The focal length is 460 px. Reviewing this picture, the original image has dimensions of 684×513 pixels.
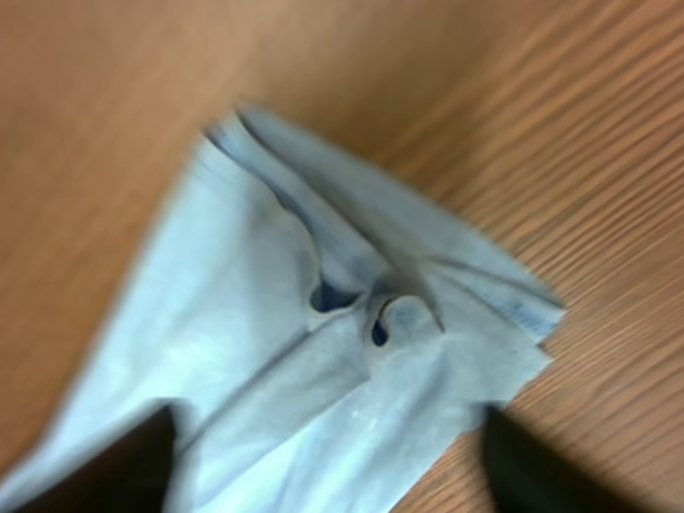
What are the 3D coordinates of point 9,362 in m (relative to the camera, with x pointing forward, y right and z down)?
(0.230, -0.170, 0.054)

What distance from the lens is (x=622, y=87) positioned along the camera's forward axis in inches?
7.39

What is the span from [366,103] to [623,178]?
11.5 centimetres

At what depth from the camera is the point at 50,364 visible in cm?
23.0

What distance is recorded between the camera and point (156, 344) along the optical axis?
0.745 ft

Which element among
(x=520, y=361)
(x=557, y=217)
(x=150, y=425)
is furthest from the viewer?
(x=520, y=361)

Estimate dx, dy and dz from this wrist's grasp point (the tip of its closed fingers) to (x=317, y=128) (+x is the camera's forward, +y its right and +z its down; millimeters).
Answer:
(96, -7, -87)

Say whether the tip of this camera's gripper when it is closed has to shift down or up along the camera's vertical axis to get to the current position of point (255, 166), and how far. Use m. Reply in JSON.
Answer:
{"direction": "up", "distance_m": 0.073}

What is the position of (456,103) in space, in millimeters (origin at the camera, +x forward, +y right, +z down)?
(189, 47, -62)

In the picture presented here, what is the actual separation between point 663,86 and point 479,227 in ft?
0.29

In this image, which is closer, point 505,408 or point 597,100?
point 597,100

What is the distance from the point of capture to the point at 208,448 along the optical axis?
25.1 cm

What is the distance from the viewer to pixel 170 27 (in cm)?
17.6

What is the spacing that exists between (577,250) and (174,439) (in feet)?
0.63

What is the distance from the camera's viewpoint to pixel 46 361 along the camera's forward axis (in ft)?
0.75

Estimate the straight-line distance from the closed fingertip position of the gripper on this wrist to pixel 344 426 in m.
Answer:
0.16

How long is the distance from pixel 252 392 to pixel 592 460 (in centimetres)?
19.1

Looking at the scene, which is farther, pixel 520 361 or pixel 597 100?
pixel 520 361

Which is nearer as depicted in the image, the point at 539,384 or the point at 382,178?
the point at 382,178

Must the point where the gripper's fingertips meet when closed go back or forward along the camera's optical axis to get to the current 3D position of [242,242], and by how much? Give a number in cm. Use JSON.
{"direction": "forward", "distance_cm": 11.4}

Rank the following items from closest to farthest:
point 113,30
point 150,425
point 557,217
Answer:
point 150,425 < point 113,30 < point 557,217

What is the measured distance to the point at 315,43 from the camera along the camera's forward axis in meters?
0.18

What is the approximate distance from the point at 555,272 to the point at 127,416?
0.23 metres

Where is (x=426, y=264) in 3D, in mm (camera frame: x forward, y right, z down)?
(214, 39, 4)

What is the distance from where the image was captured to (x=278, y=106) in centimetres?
18.8

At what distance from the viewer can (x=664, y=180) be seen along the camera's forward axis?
202 millimetres

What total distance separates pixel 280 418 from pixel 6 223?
0.16 metres
